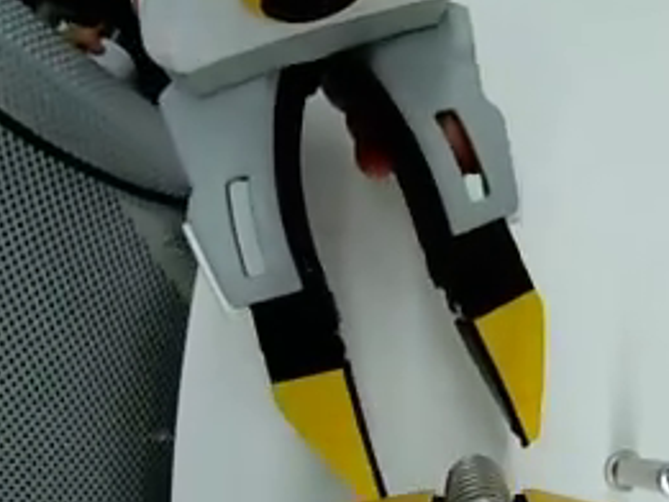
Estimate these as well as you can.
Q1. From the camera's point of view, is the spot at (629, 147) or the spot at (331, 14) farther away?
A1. spot at (629, 147)

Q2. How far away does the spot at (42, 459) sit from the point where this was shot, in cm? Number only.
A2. 19.9

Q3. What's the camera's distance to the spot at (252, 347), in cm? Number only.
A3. 23.6

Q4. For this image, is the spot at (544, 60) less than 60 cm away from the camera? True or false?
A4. true

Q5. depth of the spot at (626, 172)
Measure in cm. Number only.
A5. 22.8

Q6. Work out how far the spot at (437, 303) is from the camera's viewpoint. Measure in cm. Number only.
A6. 22.5

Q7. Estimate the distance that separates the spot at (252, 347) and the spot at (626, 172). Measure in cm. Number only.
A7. 19.0

